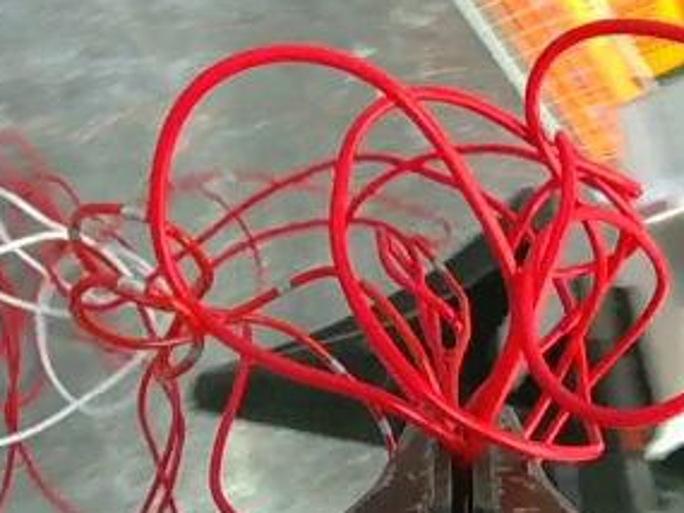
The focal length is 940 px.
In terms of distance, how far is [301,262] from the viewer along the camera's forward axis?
0.460 meters

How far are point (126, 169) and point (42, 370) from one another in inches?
3.59

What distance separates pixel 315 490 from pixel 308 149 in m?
0.165

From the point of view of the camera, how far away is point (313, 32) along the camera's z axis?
0.493m

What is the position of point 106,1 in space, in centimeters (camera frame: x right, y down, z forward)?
(-9.7, -10.7, 41.9)

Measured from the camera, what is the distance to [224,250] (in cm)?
43.1

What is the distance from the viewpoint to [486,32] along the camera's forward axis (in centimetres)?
58.5

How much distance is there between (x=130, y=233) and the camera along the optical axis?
15.92 inches

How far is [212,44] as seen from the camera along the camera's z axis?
1.477 ft

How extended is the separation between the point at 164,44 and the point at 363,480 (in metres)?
0.358

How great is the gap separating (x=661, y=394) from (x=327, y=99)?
1.091 feet

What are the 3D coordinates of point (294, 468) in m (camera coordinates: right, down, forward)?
(-0.021, 0.097, 0.434)

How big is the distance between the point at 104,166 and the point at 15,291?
0.213 ft

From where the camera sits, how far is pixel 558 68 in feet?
1.924

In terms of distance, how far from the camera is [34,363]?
370mm

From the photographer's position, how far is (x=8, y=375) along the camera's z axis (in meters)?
0.362

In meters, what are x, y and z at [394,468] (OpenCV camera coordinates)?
(0.006, 0.026, 0.112)

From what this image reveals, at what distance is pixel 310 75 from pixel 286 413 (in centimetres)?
23.9
